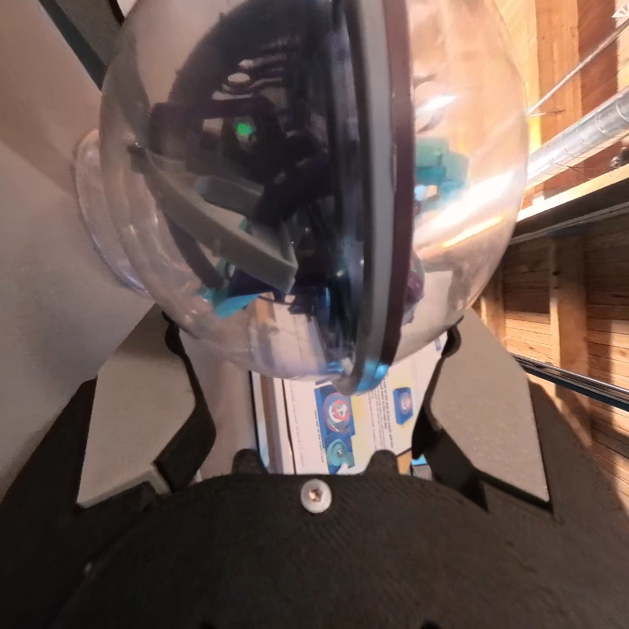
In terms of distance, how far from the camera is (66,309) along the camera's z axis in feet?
0.408

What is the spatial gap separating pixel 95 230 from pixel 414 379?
45.1cm

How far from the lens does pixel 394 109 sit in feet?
0.154

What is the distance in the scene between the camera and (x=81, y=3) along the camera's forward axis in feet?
0.267

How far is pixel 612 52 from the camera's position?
220.8 centimetres

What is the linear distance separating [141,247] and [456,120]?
0.088 metres

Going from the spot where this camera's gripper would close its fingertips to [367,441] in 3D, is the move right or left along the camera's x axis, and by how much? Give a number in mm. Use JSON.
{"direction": "right", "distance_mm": 79}

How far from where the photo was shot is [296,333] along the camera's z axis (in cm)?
7.8

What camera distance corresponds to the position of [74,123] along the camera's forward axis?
14.0cm

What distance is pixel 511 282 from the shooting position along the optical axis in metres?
3.699

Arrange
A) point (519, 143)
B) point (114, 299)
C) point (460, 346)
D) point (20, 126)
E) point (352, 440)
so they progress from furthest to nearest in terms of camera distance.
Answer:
point (352, 440) → point (114, 299) → point (20, 126) → point (460, 346) → point (519, 143)

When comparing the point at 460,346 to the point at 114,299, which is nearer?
the point at 460,346

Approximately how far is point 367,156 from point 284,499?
0.066m

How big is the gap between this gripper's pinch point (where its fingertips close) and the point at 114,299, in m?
0.116

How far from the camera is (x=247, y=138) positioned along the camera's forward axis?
0.196 ft

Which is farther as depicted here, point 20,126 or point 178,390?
point 20,126

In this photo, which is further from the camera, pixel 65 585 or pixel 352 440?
pixel 352 440

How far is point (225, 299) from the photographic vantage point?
7.5 cm

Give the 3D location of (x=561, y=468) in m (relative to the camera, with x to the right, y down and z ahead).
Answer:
(0.054, 0.034, 0.058)

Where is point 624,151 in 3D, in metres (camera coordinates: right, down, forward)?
(2.009, -1.057, 1.711)

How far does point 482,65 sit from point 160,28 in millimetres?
75

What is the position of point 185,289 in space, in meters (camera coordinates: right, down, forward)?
(-0.038, -0.007, 0.078)

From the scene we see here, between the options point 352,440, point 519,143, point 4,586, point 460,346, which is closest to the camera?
point 4,586

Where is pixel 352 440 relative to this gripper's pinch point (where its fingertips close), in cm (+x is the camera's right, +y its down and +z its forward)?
(5.5, 19.6, 22.9)

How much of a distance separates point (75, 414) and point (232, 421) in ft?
0.841

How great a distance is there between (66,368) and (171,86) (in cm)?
12.7

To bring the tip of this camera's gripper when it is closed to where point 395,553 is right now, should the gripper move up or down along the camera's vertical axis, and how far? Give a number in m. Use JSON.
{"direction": "down", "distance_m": 0.053}
